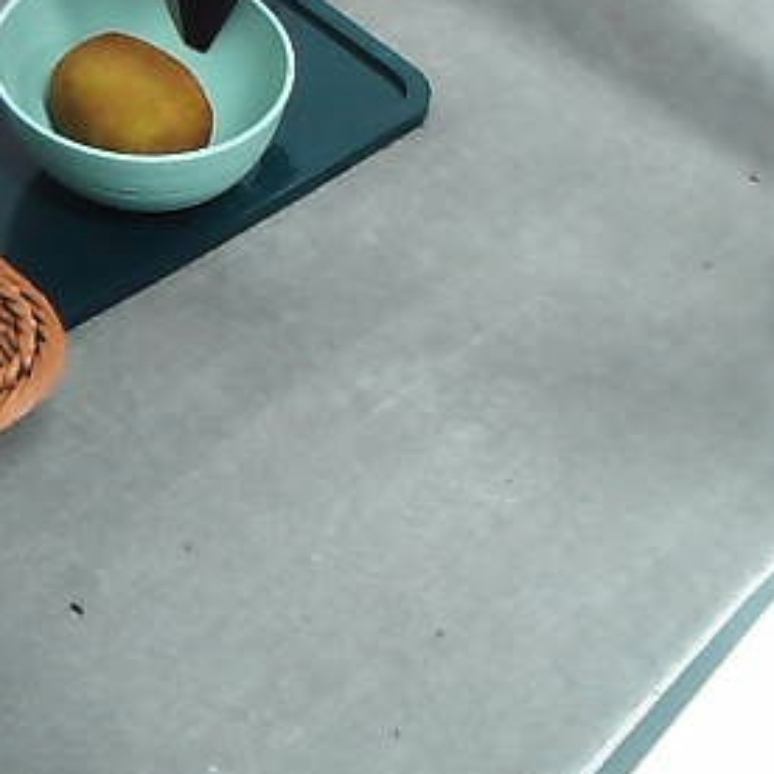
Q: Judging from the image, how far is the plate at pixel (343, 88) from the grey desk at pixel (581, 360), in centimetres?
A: approx 18.6 centimetres
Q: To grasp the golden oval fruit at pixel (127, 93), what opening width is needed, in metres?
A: Maybe 0.063 metres.
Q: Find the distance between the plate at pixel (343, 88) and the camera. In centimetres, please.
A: Looks like 60.7 centimetres.
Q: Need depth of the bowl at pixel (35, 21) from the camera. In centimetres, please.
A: That's 52.6 centimetres.
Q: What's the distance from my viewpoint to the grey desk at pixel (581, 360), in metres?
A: Somewhere near 0.525 metres.
